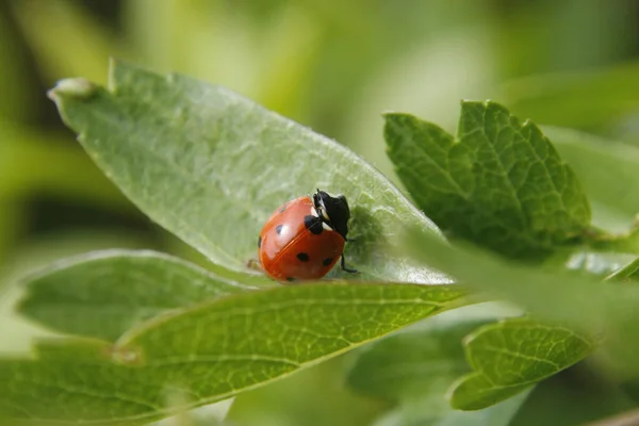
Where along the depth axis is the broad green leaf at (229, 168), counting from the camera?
~84 mm.
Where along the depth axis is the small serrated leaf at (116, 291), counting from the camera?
~77 mm.
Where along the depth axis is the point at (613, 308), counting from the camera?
~62 mm.
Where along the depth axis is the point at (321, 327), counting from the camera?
~70 mm.
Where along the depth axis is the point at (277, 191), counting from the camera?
~84 mm.
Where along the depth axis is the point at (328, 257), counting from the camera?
~87 mm.
